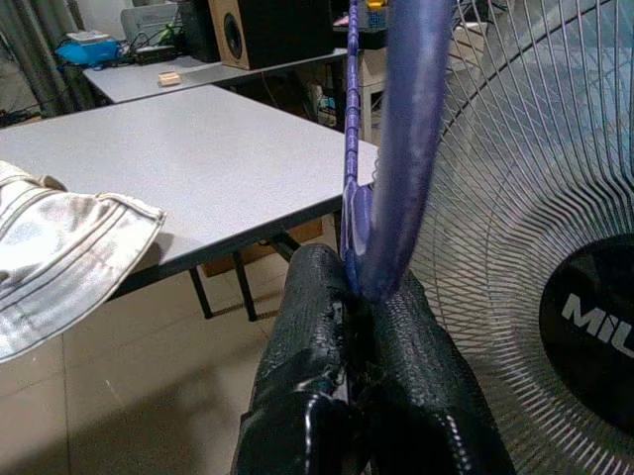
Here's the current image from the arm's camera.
[INFO] more remote of point (79, 39) and point (398, 295): Point (79, 39).
[INFO] point (59, 439) compared to point (555, 101), nearer: Point (555, 101).
[INFO] point (571, 158) depth from viewpoint: 18.2 cm.
[INFO] point (575, 172) depth estimate: 18.2 cm.
[INFO] point (156, 245) depth estimate: 37.3 cm.
